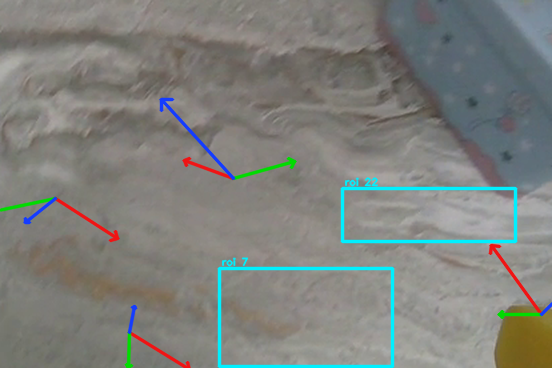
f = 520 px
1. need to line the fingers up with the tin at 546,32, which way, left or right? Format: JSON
{"result": "right"}
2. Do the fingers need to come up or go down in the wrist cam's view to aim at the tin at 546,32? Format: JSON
{"result": "up"}
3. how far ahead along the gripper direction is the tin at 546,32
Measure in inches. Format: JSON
{"result_in": 5.8}
